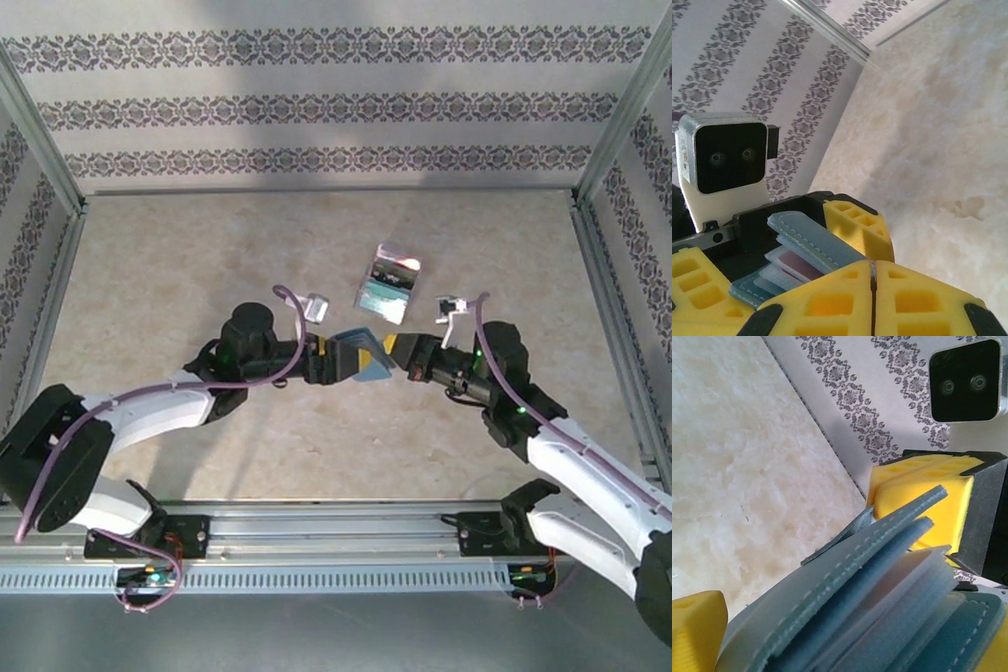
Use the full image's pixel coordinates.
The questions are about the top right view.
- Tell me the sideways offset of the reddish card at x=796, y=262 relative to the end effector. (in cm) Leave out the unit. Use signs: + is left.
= 3.2
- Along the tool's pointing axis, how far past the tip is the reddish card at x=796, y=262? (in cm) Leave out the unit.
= 1.9
